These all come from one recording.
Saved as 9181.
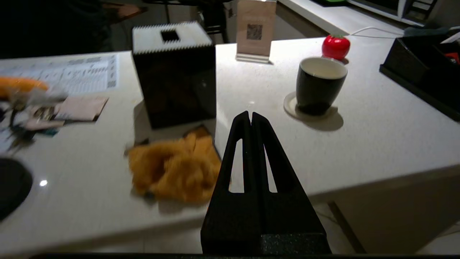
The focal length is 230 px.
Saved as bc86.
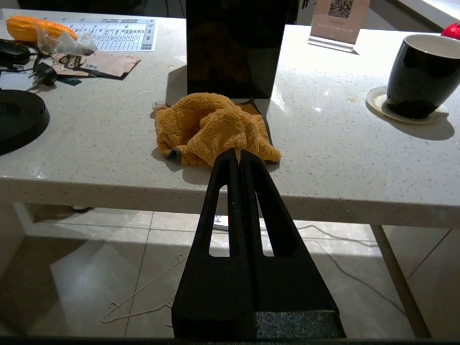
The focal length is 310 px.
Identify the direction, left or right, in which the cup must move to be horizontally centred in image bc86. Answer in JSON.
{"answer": "left"}
